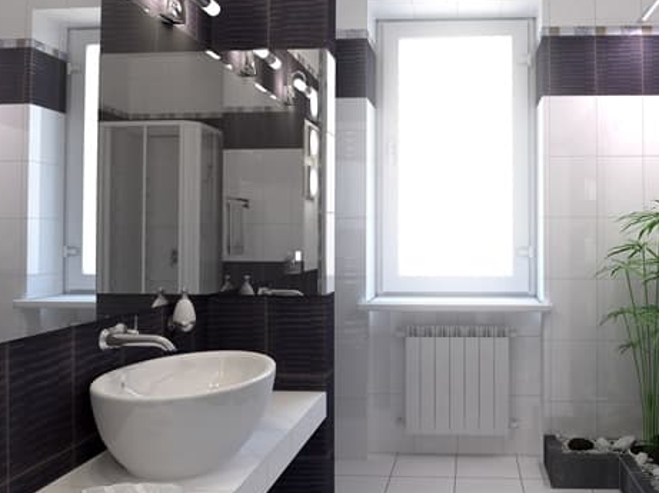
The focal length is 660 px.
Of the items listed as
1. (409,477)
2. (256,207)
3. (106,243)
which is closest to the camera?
(106,243)

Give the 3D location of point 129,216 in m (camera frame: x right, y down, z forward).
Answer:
(-0.59, -0.09, 2.11)

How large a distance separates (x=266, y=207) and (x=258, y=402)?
107 centimetres

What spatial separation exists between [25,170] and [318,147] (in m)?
1.34

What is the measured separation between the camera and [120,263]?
6.82ft

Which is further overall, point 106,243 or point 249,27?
point 249,27

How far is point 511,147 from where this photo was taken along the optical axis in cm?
366

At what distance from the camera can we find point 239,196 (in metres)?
2.65

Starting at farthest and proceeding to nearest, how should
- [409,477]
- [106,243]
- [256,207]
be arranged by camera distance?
[409,477] → [256,207] → [106,243]

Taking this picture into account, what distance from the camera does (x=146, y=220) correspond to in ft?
7.23

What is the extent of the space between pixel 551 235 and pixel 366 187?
3.37 feet

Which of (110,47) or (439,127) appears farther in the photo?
(439,127)

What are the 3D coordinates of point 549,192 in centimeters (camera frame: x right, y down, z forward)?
(117, -29, 336)

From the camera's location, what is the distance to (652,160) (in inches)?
128

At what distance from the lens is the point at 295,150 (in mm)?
2725

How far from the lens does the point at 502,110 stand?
367cm

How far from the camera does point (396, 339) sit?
364 cm

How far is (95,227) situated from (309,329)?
100cm

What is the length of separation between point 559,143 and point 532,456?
1.71 m

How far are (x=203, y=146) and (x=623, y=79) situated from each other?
2.22 metres

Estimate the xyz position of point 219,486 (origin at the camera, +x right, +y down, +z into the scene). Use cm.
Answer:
(-25, 57, 164)

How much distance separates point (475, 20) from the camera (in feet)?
12.2
